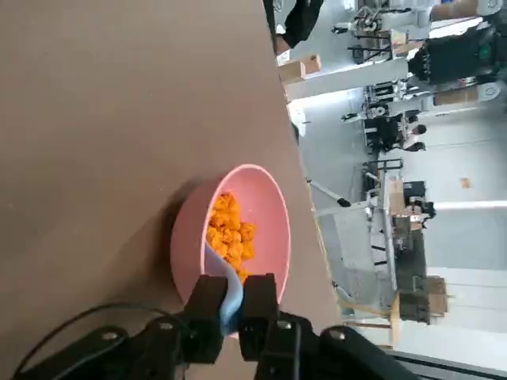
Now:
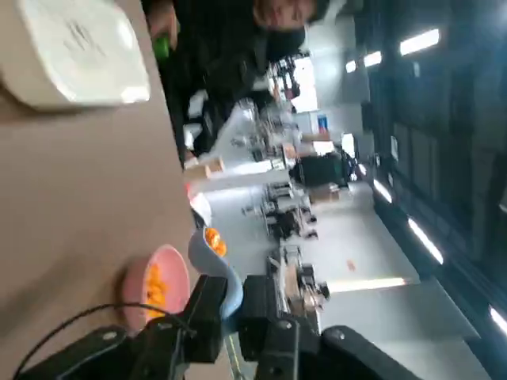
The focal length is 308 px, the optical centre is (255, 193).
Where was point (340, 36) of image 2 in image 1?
out of view
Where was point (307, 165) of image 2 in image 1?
[437, 54]
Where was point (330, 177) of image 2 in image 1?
[469, 68]
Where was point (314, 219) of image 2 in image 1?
[422, 130]
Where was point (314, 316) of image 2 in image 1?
[420, 235]
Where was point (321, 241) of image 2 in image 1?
[429, 155]
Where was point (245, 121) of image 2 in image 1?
[346, 7]
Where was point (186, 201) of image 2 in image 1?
[281, 91]
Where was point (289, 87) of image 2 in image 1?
out of view
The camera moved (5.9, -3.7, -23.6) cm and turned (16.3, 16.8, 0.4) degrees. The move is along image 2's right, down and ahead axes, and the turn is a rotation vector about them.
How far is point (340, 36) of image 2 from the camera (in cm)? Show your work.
Same point in image 1: out of view, so can't triangulate
Estimated depth ≈ 593.4 cm
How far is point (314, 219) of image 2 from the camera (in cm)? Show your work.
Same point in image 1: (422, 130)
Lens distortion: small
Without the rotation = (422, 130) rotated by (-16.3, -16.8, -0.4) degrees = (316, 220)
Shift in x = 316 - 314 = 2 px, too small to triangulate
Estimated depth ≈ 727.0 cm
